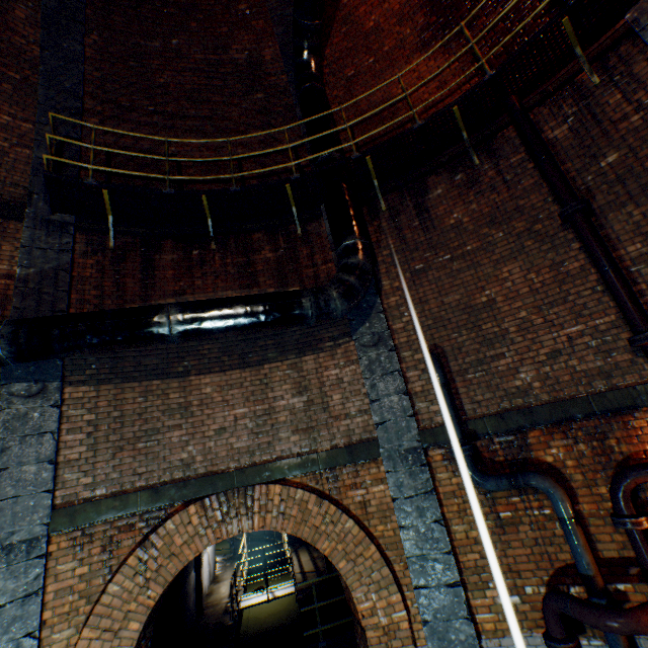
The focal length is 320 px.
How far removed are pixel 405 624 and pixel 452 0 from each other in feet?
35.7

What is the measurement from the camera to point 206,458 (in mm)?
5371

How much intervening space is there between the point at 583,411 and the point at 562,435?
46 centimetres

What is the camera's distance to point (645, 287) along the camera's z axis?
438 cm

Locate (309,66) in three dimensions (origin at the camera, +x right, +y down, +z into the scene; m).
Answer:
(-0.31, -5.52, 6.94)

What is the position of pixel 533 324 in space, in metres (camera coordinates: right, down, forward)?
(3.30, 0.01, 5.12)

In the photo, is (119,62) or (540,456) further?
(119,62)

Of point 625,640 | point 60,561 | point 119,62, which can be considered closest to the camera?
point 625,640

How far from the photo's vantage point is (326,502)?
5168 millimetres

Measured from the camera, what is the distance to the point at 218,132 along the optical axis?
25.1ft

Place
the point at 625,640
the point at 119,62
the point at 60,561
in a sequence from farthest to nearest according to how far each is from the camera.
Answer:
1. the point at 119,62
2. the point at 60,561
3. the point at 625,640

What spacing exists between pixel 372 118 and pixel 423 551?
8351 mm

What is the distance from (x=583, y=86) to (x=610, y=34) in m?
0.64

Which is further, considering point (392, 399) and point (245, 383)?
point (245, 383)

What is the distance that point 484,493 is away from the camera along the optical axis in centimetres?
490

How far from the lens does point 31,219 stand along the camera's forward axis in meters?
5.62

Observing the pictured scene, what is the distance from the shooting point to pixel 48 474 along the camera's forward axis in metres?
4.45

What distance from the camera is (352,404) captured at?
19.0ft

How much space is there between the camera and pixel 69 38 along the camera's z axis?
646 centimetres

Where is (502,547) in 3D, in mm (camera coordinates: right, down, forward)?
(2568, 3208, 4656)

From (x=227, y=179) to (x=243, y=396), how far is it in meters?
5.00

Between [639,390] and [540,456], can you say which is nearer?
[639,390]

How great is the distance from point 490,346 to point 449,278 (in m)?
1.41
